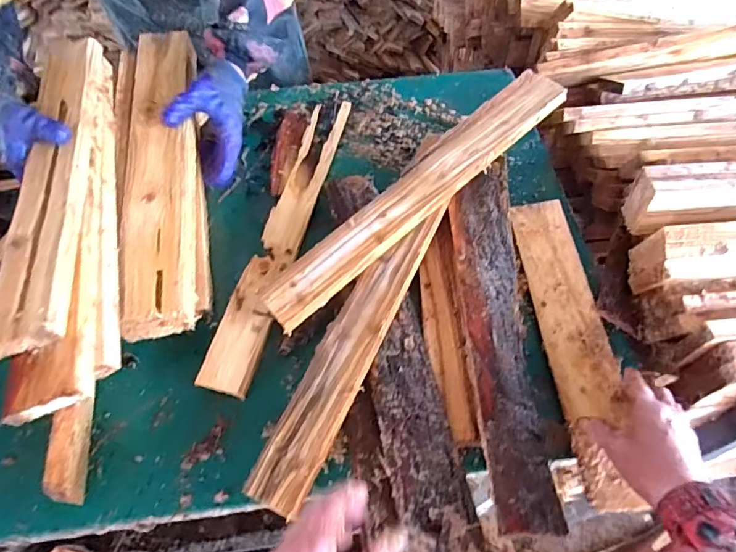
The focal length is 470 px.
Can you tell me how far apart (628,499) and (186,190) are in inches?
24.07

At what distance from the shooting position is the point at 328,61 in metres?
1.81

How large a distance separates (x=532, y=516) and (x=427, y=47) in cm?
187.1

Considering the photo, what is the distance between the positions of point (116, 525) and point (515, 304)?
0.48 m

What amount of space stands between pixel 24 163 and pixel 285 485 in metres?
0.48

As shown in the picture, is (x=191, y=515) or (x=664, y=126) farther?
(x=664, y=126)

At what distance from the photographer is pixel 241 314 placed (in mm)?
574

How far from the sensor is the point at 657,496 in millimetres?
375

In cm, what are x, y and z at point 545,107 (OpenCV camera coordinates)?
(25.4, -24.0, 65.3)

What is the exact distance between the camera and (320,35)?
1.72 metres

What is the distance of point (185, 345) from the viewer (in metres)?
0.56

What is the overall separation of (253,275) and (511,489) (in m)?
0.38

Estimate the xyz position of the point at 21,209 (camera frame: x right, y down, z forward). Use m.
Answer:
(-0.373, -0.072, 0.535)

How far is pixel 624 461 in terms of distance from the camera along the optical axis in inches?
16.02

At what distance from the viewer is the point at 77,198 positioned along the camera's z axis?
0.53 meters

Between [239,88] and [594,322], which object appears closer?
[594,322]

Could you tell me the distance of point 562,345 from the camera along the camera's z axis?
53.7cm

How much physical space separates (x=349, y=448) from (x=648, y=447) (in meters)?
0.28

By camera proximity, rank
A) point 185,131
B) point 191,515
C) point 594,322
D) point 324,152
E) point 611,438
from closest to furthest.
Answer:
1. point 611,438
2. point 191,515
3. point 594,322
4. point 185,131
5. point 324,152

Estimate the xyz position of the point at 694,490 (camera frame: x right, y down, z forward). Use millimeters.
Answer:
(258, 169, 353)

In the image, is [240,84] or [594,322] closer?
[594,322]

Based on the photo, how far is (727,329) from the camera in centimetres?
44.4

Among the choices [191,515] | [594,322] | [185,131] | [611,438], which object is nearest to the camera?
[611,438]
